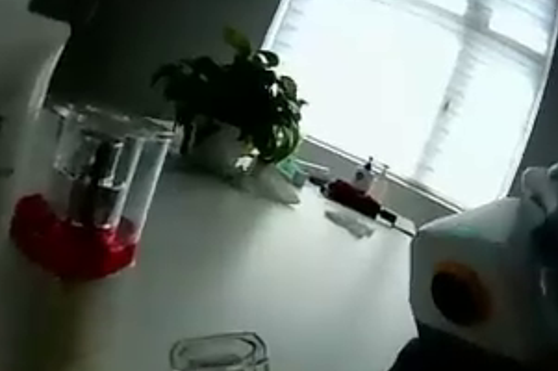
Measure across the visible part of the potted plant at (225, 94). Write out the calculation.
True span ≈ 30.1 cm
Endpoints: (207, 57), (260, 163)
Span in pixels = √((260 − 207)² + (163 − 57)²) = 119 px
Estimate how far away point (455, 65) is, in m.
1.99
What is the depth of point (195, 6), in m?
2.45
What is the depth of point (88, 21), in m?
2.73
